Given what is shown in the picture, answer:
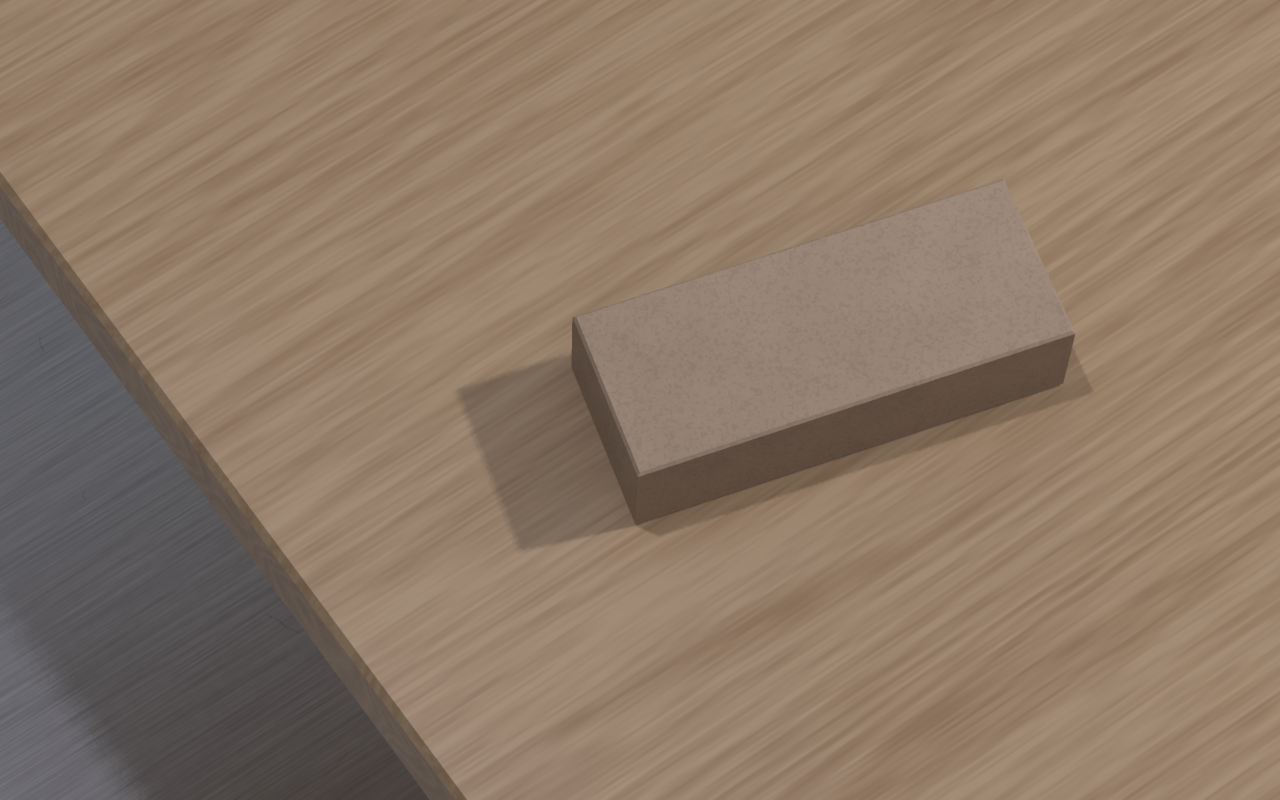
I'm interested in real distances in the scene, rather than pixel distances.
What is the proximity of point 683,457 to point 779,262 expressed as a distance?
0.200 ft

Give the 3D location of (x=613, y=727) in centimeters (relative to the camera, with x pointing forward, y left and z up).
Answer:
(111.7, 0.7, -8.2)

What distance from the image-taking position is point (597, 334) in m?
1.131

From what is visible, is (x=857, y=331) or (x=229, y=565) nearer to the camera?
(x=857, y=331)

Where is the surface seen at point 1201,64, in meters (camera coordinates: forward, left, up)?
(1.206, -0.152, 0.091)

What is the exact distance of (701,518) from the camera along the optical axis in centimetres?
114.3

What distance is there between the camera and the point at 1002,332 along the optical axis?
1134mm

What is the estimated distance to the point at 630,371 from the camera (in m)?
1.127

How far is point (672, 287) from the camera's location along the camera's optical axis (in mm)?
1138

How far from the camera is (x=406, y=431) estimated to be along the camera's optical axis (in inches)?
45.34

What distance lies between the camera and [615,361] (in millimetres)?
1128

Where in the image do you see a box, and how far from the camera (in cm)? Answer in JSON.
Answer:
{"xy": [820, 350], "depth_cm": 113.1}

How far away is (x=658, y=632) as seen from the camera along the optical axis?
1128mm

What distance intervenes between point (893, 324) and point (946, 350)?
1.5 centimetres

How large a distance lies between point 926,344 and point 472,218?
5.17 inches

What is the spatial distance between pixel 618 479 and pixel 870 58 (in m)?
0.145

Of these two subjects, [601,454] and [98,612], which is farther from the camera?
[98,612]
